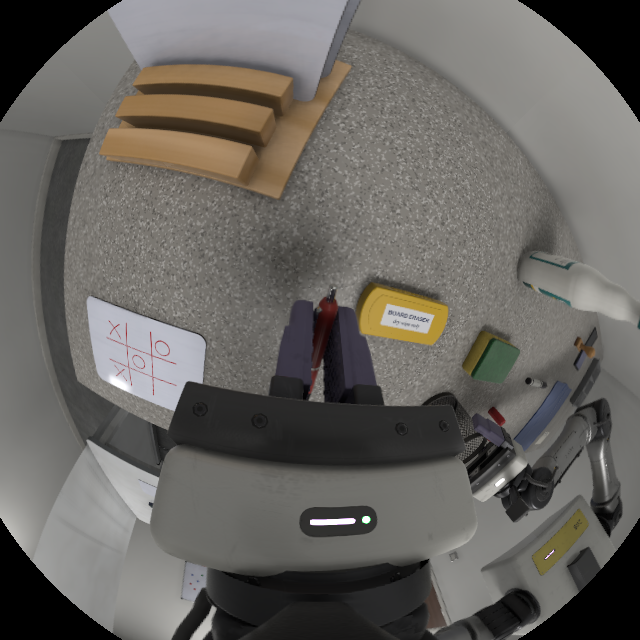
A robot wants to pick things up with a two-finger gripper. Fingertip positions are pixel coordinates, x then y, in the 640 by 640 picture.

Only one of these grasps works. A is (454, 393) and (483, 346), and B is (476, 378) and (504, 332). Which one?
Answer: B

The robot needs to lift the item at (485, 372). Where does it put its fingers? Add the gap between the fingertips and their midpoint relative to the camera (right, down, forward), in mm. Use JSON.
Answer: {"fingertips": [[463, 375], [491, 326]], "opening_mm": 83, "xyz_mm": [229, 47, 271]}

